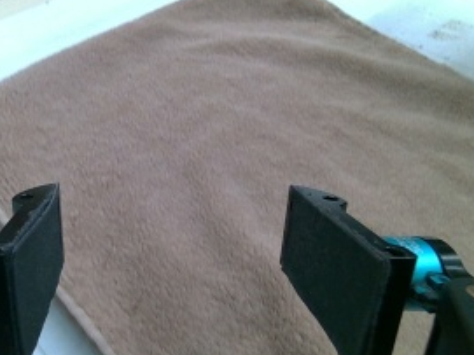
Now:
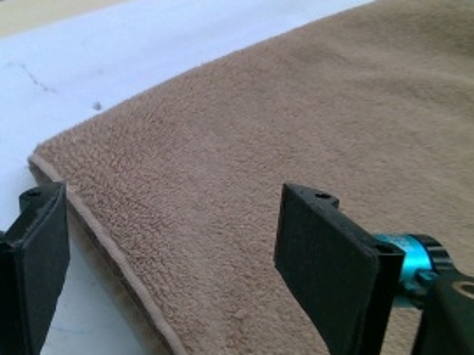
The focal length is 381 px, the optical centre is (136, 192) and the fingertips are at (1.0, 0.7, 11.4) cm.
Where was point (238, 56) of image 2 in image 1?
[88, 41]
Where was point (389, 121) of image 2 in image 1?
[212, 74]
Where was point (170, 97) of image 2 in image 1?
[27, 76]
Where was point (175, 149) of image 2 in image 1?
[30, 111]
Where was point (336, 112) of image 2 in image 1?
[170, 73]
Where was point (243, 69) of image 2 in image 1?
[92, 49]
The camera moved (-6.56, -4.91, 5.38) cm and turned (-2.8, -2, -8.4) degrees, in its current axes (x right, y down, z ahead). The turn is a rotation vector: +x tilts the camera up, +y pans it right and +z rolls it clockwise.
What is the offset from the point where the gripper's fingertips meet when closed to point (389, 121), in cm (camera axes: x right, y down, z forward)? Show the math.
Same point in image 1: (212, 74)
Lens distortion: small
Corrected for the turn = (212, 74) rotated by (2.8, 2, 8.4) degrees = (245, 66)
Disparity in x = 245 − 389 = -144 px
Pixels from centre = 245 − 136 = 109 px
Depth = (focal length × move right − pixels from centre × move ahead) / disparity = (381 × (-6.56) − 109 × 5.38) / (-144) = (-2499.36 − 586.42) / (-144) = -3085.78 / (-144) = 21.4 cm
Right of the camera ≈ 14.3 cm
Down from the camera ≈ -4.1 cm
Offset = (right, down, depth) − fingertips = (14.3, -4.1, 21.4) − (1.0, 0.7, 11.4) = (13.3, -4.8, 10.0) cm
Is that point where the fingertips would close? no
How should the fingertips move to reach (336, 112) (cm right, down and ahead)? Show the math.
Same point in image 1: (170, 73)
Lens distortion: small
Corrected for the turn = (170, 73) rotated by (2.8, 2, 8.4) degrees = (203, 59)
Disparity in x = 203 − 336 = -133 px
Pixels from centre = 203 − 136 = 67 px
Depth = (focal length × move right − pixels from centre × move ahead) / disparity = (381 × (-6.56) − 67 × 5.38) / (-133) = (-2499.36 − 360.46) / (-133) = -2859.82 / (-133) = 21.5 cm
Right of the camera = (x − centre x) × depth / focal length = (336 − 136) × 21.5 / 381 = 11.3 cm
Down from the camera = (y − centre y) × depth / focal length = (112 − 192) × 21.5 / 381 = -4.5 cm
Offset = (right, down, depth) − fingertips = (11.3, -4.5, 21.5) − (1.0, 0.7, 11.4) = (10.3, -5.2, 10.1) cm
Is that point where the fingertips would close? no
